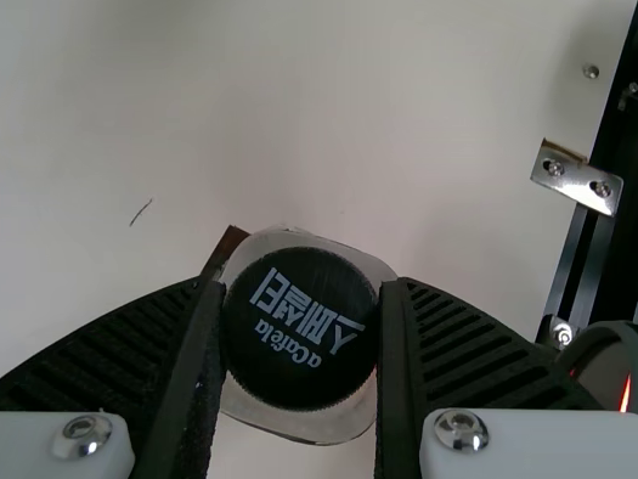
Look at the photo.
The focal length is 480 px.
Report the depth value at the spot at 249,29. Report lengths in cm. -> 36.7
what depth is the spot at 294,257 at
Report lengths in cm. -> 11.7
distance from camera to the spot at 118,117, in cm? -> 34.0
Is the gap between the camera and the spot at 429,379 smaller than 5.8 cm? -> no
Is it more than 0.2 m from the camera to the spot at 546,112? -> yes
